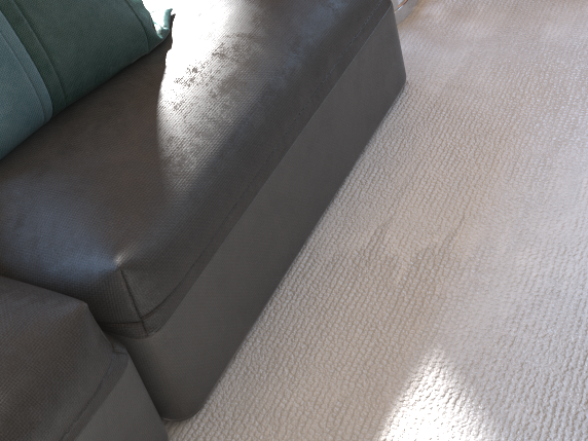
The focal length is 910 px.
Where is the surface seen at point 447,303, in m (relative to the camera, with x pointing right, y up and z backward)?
(0.27, -0.15, -1.59)

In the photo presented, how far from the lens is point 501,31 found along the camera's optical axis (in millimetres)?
2232

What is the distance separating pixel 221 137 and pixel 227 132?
0.02 meters

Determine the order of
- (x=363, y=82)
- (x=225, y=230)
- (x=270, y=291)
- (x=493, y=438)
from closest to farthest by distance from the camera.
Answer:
(x=493, y=438), (x=225, y=230), (x=270, y=291), (x=363, y=82)

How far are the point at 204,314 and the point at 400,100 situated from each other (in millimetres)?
843

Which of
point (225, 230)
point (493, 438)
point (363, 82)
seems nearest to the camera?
point (493, 438)

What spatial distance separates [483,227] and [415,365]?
0.35 meters

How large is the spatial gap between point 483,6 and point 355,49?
0.65 m

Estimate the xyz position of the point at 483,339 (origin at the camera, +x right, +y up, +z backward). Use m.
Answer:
(0.32, -0.20, -1.52)

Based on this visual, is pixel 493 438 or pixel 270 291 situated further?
pixel 270 291

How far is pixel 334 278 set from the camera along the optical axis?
169 cm

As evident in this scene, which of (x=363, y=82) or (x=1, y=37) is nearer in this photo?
(x=1, y=37)

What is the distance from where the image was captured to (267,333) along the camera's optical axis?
162 cm

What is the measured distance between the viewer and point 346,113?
1837 mm

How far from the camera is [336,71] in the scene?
1772mm

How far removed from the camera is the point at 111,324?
4.45 feet

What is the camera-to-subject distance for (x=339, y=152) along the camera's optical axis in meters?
1.83

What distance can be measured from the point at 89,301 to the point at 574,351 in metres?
0.77

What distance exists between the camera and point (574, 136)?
1880 mm

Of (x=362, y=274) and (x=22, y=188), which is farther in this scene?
(x=362, y=274)

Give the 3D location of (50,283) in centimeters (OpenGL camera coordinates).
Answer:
(-36, -9, -134)

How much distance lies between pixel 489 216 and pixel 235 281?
52 cm

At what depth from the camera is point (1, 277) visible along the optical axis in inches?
53.1
